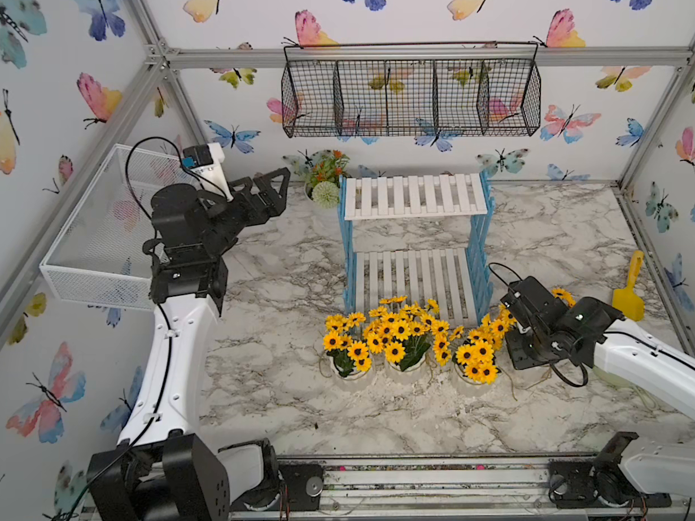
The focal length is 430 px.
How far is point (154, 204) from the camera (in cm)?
54.3
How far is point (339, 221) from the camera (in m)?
0.805
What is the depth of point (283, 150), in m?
1.190
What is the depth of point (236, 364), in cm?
89.9
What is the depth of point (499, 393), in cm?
86.2
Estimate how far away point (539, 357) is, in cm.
68.1
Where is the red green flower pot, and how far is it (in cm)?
(322, 189), 99.3 cm
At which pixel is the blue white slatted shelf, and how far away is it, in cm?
(425, 239), 111.4 cm
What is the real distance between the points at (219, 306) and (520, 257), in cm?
74.4
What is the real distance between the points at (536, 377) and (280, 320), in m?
0.560
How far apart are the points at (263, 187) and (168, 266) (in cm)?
17.0
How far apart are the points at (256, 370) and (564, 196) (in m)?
0.915
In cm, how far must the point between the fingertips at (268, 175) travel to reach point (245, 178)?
4.7
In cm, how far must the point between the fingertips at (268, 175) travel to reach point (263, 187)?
9.8
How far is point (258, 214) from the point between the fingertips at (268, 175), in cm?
10.9
